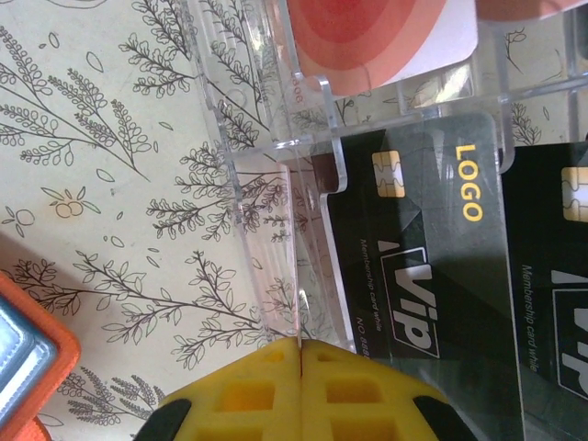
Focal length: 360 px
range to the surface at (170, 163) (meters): 0.125
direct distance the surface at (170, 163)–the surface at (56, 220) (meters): 0.044
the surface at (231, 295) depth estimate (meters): 0.138
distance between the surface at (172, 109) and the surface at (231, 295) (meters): 0.071
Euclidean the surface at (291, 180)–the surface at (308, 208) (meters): 0.012
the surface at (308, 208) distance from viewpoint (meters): 0.133
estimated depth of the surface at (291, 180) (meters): 0.132
